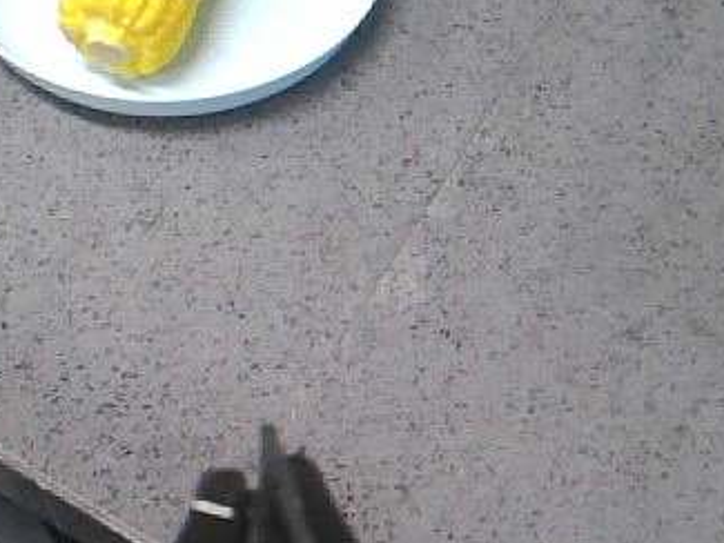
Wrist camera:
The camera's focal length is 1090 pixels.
Prompt: Which is farther away in this picture, the surface at (520,79) or the surface at (615,363)?
Response: surface at (520,79)

Prompt: If you measured straight from the surface at (522,526) to the surface at (520,79) with a ruler, what would you get, in cm? Number only.
Response: 18.7

Prompt: How much distance separates the camera from the surface at (370,294), in cm? Number only.
Response: 38.4

Prompt: How far does the camera sit from the surface at (693,205), in cm? Number only.
Response: 41.9

Prompt: Quick one: depth of the surface at (406,526), in cm? Number only.
Response: 34.0

Prompt: For this image, determine the depth of the surface at (141,370). Answer in cm. Number only.
Response: 35.9

Prompt: Report the point-to-point distance between the surface at (370,294) and the surface at (615,363). Answer in cm. Number only.
Response: 8.4

Prompt: How far does the surface at (522,526) lie from the point of view of this shot, in cm? Number only.
Response: 34.4

